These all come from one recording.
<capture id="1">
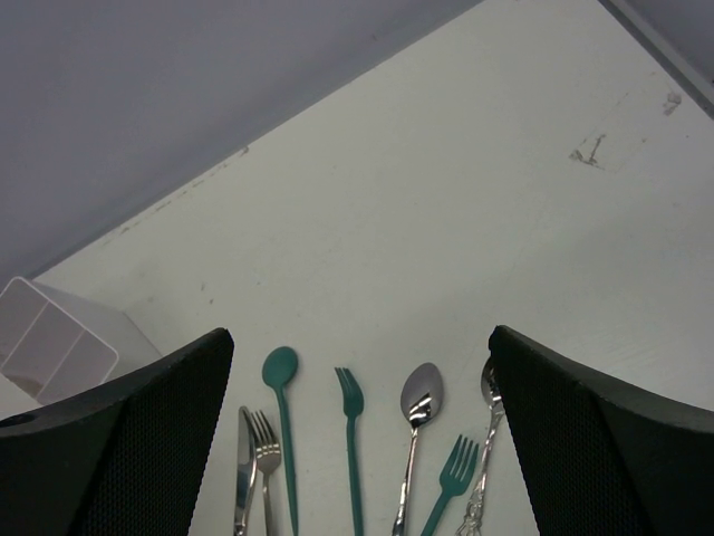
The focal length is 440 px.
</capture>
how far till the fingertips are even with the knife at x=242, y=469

Close to 0.046m.

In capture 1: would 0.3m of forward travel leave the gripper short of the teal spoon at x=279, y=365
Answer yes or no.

No.

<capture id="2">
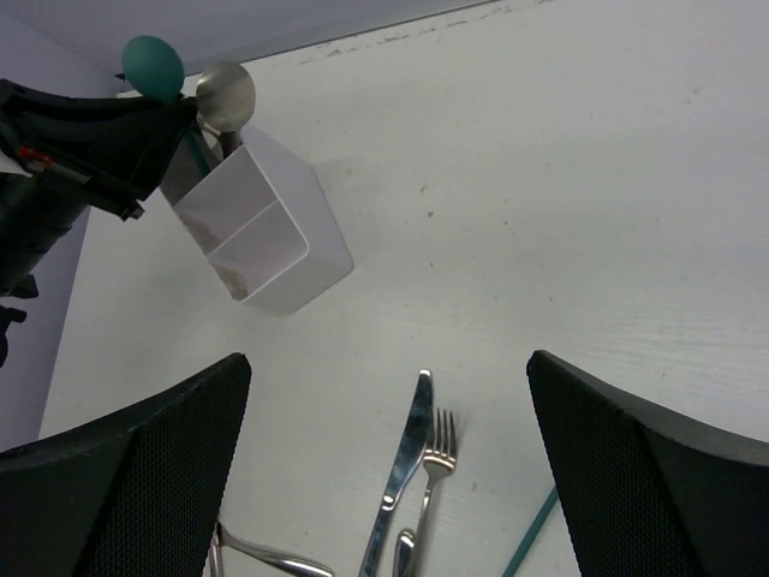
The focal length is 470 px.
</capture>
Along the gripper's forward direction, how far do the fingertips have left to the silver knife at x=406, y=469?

Something like 0.059m.

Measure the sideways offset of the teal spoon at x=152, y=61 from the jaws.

From here, 0.176m left.

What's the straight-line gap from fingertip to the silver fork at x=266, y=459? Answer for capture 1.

The fingertips are 0.333m from the silver fork at x=266, y=459.

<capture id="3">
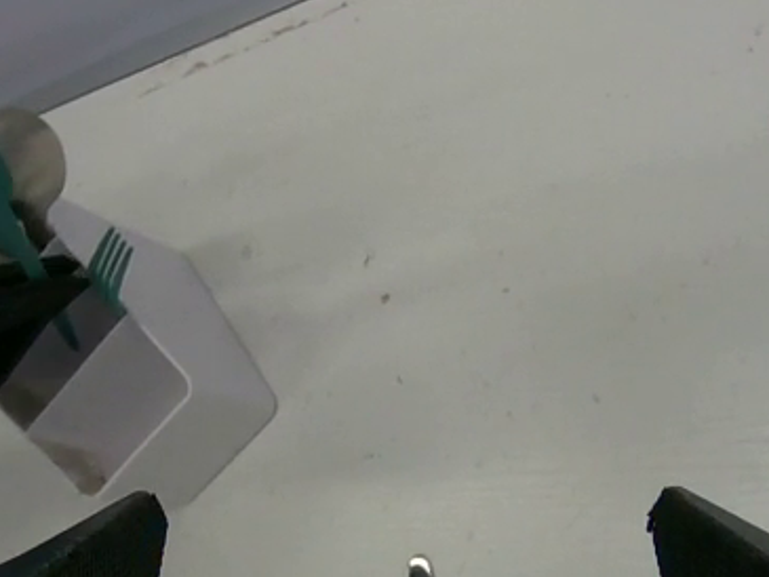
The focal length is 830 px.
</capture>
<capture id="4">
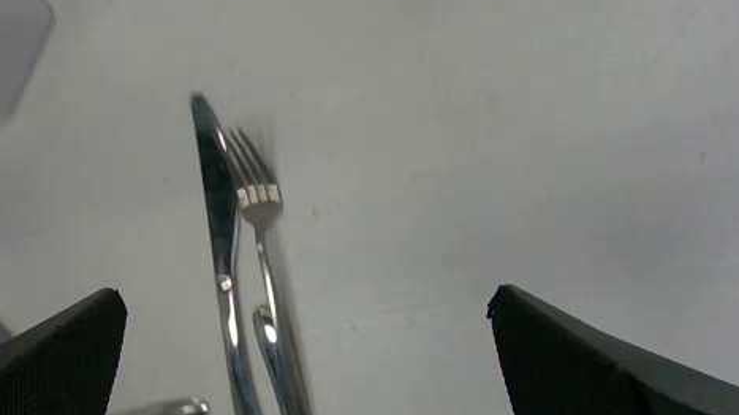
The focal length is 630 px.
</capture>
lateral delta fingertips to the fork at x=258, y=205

From here, 0.031m left.

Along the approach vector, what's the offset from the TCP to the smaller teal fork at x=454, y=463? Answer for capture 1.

About 0.027m along the axis.

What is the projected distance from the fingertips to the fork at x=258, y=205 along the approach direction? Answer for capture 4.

0.150m from the fingertips.

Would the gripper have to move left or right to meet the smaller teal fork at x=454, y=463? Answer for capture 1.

For the smaller teal fork at x=454, y=463, it's right.

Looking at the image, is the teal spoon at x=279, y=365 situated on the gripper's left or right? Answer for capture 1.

Left!

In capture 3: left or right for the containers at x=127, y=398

Left.

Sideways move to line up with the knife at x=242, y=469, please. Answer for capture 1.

Approximately 0.121m left.

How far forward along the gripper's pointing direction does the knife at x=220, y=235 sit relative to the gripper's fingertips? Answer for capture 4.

About 0.147m.

